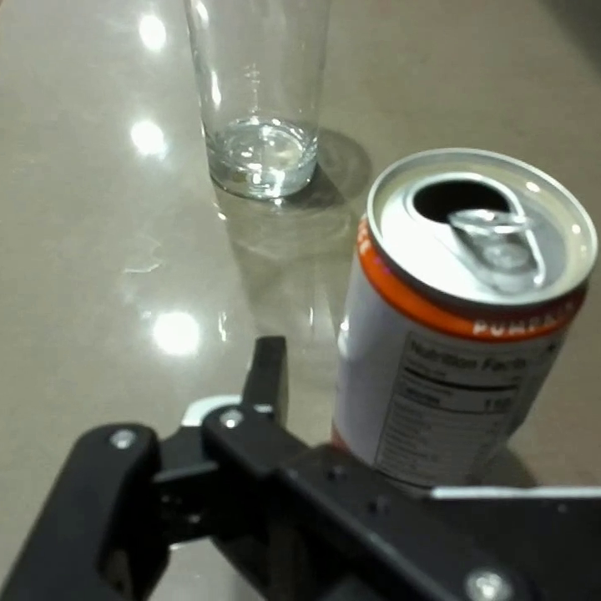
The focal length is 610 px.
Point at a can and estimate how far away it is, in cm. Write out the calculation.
Position in the image: (459, 325)
Edge pixels: (349, 284), (558, 354)
Apparent size = sqrt((558 - 349)^2 + (354 - 284)^2) = 220 px
Real size: about 5.5 cm
Distance from the camera = focal length * real size / apparent size = 610 * 5.5 / 220 = 15.2 cm
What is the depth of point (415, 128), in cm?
40.2
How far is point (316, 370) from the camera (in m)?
0.272
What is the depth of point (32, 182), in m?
0.338
